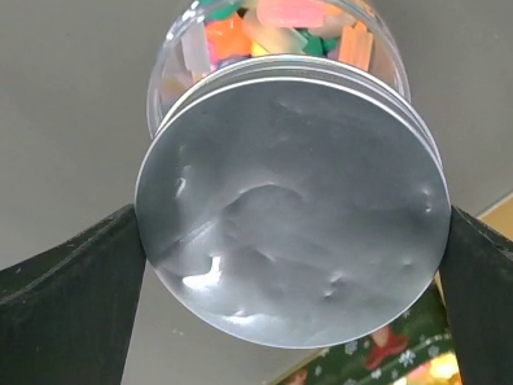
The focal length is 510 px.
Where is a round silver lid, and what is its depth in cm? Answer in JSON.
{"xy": [293, 201], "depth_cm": 12.8}
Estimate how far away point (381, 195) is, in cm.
12.8
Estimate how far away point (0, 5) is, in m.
0.228
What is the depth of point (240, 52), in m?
0.212
